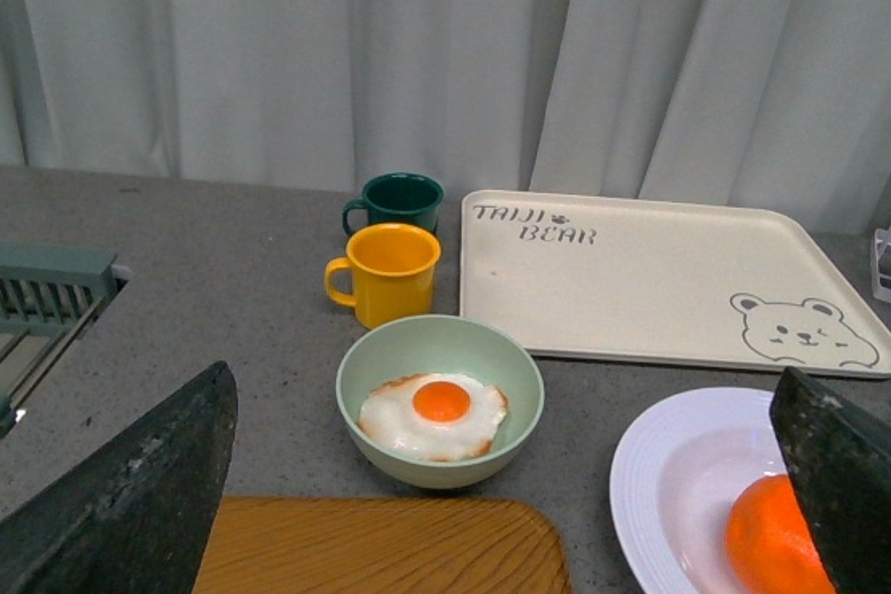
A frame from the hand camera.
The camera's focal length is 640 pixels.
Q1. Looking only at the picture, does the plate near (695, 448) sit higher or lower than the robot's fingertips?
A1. Lower.

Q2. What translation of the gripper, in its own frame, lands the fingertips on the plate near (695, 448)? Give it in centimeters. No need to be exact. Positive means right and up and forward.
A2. 16, -25, 23

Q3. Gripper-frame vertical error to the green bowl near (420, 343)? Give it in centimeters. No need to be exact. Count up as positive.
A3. -21

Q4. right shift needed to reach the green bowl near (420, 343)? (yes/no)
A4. No.

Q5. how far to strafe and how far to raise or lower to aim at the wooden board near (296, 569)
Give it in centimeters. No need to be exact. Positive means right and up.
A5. -9, -25

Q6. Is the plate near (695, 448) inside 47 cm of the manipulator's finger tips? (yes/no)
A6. Yes.

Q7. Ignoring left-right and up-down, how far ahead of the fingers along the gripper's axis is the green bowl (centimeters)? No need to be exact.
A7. 30

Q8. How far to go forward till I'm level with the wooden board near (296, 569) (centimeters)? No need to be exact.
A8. 14

